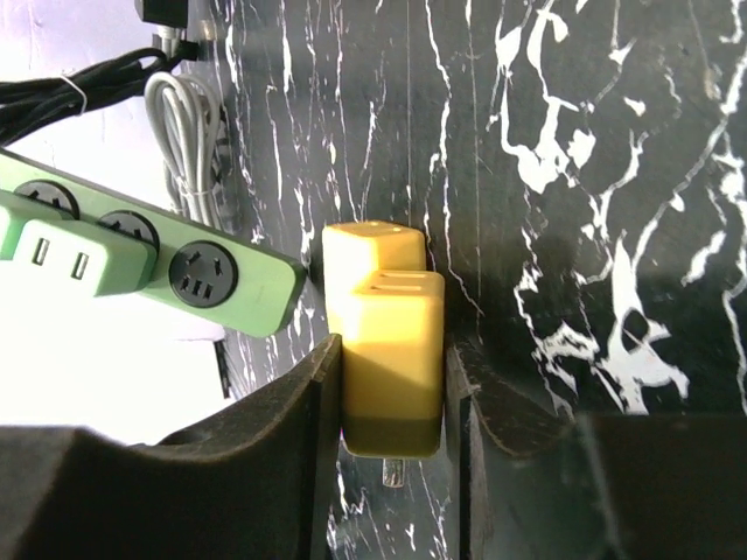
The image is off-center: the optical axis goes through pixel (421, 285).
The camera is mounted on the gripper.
Input: Relative to the point where the closed fingertips meet, find the position of the yellow plug along the camera axes x right, y down, z forward. Give the answer in m.
Output: (0.001, 0.002, -0.018)
Input: Position of the strip w.r.t. the fingertips, camera axes x right, y down, z forward, in m.
Output: (-0.121, -0.020, 0.119)
